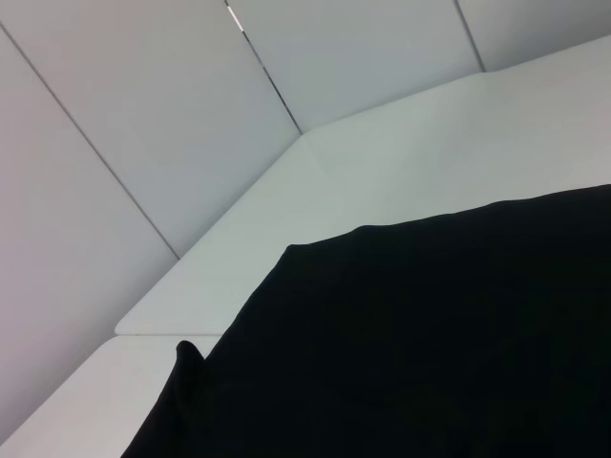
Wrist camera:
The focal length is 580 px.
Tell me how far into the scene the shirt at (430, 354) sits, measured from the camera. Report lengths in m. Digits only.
0.447
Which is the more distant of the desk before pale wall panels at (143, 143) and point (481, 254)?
desk before pale wall panels at (143, 143)
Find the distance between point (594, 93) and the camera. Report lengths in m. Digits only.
0.670
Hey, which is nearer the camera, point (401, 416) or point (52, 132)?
point (401, 416)
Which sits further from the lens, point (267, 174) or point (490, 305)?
point (267, 174)
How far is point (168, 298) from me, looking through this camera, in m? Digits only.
0.837
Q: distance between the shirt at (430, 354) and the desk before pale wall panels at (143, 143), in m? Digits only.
0.660
